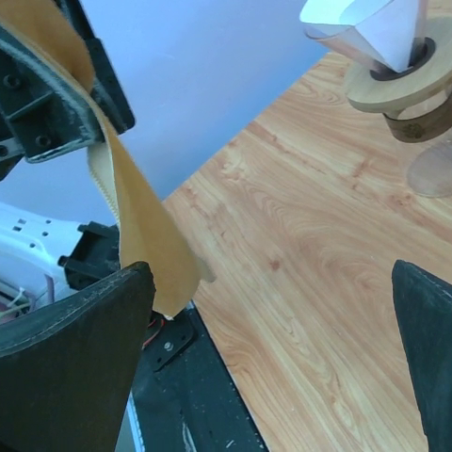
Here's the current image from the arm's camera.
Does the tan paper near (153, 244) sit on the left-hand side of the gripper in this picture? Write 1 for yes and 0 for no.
1
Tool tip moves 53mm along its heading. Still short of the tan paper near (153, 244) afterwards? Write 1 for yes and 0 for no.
0
